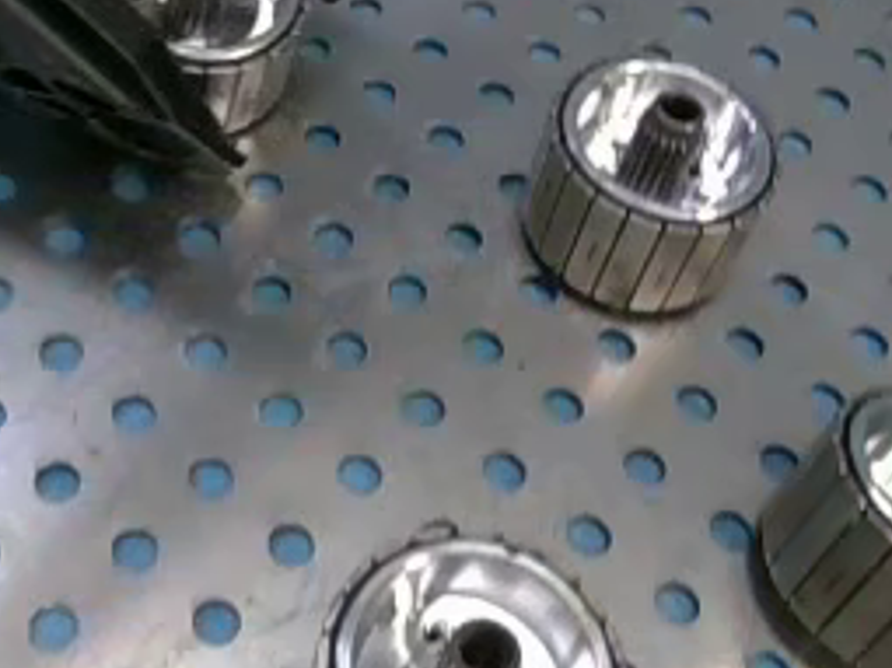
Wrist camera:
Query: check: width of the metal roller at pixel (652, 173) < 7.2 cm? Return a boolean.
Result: true
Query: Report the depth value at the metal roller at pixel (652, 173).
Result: 21.0 cm
